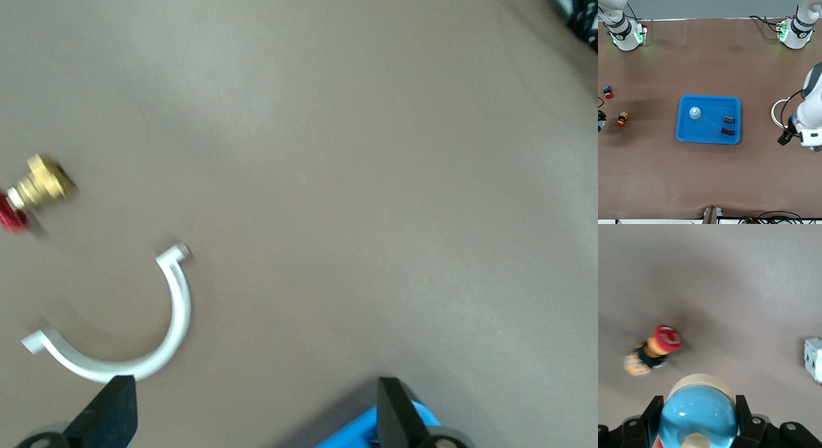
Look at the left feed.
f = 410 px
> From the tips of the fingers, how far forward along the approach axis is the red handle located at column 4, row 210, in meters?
In the pointing direction, the distance still to close between the jaws and the red handle located at column 4, row 210 is 0.233 m.
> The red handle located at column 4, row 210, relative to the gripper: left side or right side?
In this image, the red handle located at column 4, row 210 sits on the gripper's left.
